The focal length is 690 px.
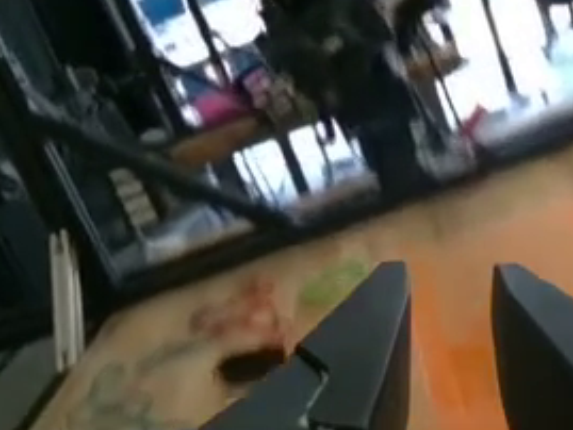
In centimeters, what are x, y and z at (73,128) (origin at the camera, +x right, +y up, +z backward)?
(-22.3, 9.4, -78.7)

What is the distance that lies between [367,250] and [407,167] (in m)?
0.124

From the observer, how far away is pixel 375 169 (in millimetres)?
778

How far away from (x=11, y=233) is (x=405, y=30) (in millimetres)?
2494

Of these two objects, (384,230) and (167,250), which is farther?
(167,250)

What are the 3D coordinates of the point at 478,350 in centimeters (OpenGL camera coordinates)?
(12.6, -8.9, -44.8)

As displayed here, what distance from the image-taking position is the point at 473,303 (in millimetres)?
465

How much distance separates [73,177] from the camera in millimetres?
795

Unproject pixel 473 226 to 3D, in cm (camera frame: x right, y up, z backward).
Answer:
(17.7, -1.1, -63.9)

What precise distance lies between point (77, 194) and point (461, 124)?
0.436 meters

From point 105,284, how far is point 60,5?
171.8 cm

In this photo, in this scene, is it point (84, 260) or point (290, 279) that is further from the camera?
point (84, 260)

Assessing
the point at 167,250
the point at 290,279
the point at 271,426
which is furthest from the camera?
the point at 167,250

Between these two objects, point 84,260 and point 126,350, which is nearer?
point 126,350

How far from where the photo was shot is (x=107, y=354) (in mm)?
715

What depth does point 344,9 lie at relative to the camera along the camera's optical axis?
1.855 feet

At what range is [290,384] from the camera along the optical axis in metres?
0.068

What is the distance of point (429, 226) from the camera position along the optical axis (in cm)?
68.5

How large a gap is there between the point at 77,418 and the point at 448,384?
326 mm

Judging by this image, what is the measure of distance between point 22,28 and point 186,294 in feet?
5.413

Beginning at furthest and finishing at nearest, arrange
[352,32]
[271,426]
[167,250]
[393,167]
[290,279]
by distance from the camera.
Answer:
1. [167,250]
2. [393,167]
3. [290,279]
4. [352,32]
5. [271,426]

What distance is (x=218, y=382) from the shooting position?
22.19 inches

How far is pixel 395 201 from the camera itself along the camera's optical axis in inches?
30.14
